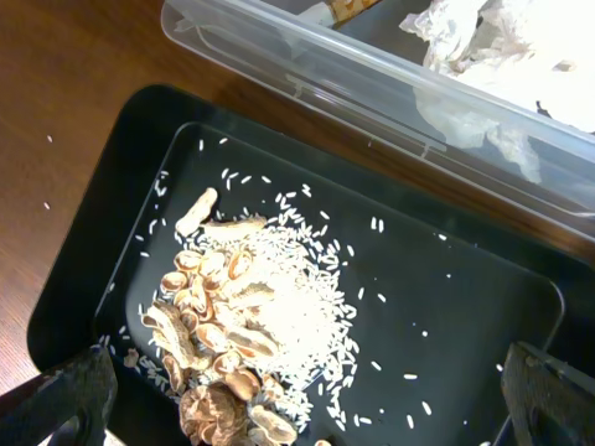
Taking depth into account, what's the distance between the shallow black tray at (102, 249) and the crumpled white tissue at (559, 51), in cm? It's about 27.9cm.
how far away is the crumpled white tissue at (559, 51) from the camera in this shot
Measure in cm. Close to 17.4cm.
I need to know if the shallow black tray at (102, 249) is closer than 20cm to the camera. no
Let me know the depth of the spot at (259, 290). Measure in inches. Approximately 9.4in.
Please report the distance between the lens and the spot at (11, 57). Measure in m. 0.346m from the camera.
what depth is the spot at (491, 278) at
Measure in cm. 19.9cm.
